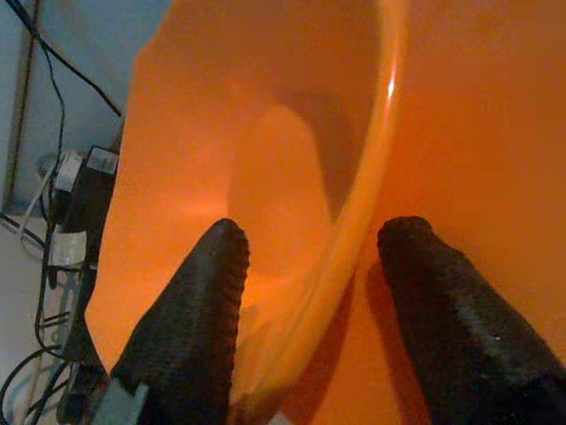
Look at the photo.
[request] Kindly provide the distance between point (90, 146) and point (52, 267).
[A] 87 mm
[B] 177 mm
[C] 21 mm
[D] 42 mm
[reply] [B]
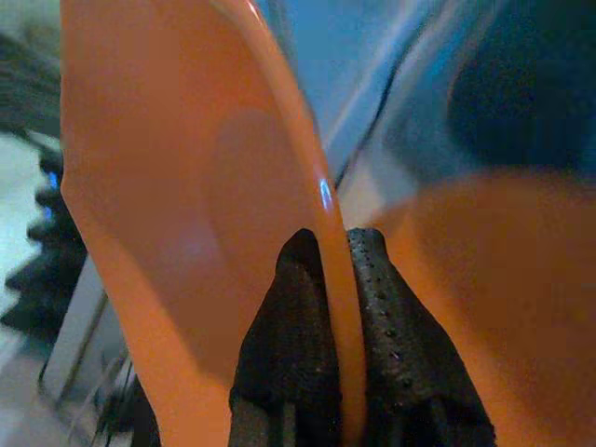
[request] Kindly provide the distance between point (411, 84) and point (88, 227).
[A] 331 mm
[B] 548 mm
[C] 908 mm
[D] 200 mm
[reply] [A]
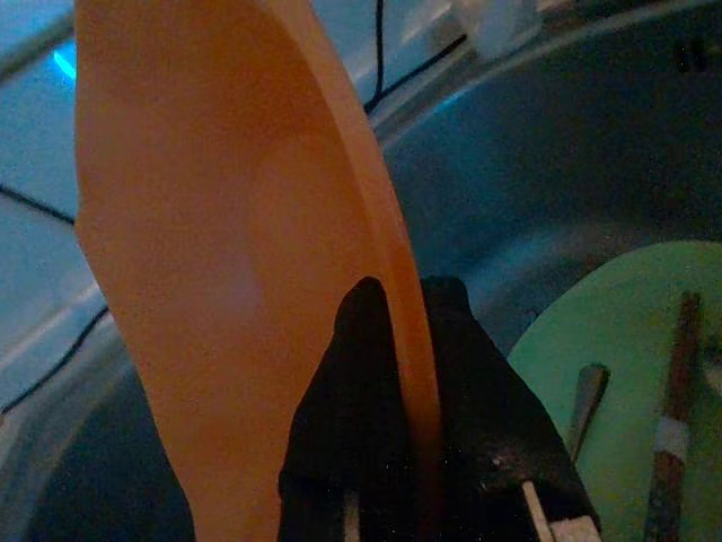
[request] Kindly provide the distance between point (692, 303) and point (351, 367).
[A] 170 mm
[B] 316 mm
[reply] [B]
